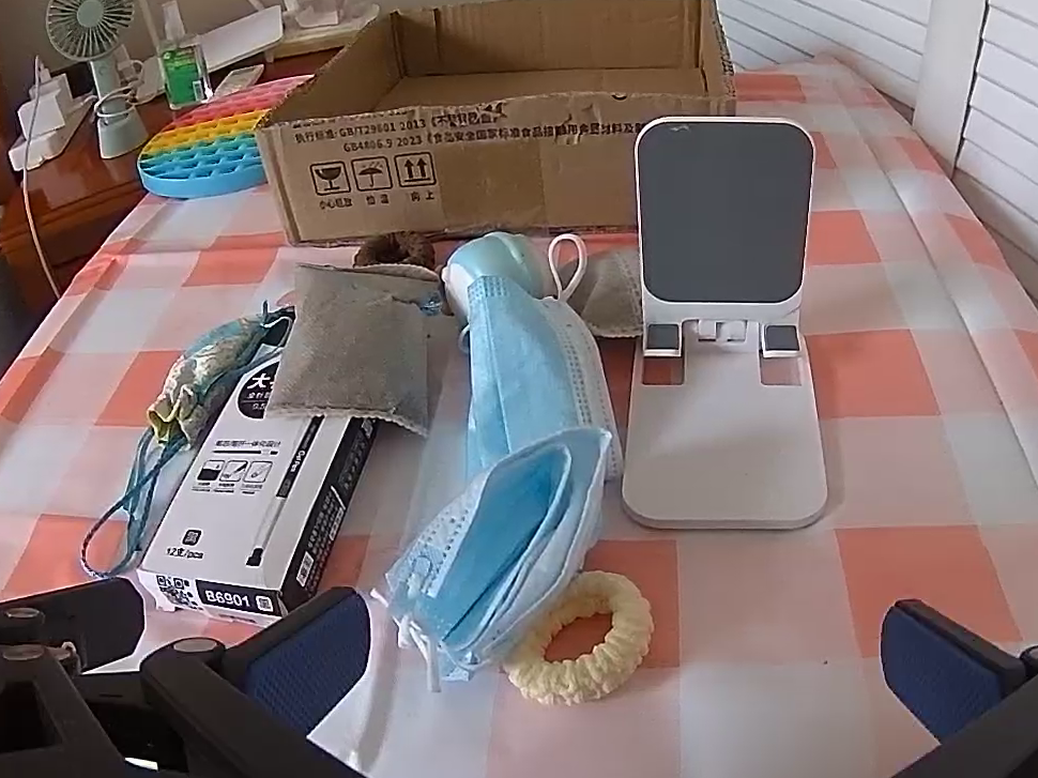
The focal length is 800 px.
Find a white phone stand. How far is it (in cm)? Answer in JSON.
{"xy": [719, 367], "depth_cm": 33.3}
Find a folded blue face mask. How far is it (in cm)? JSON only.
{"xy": [510, 538], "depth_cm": 24.1}
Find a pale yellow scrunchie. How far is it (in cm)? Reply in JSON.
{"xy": [580, 637], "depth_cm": 24.5}
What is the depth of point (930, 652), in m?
0.113
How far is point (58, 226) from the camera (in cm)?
63.0
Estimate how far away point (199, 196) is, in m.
0.492
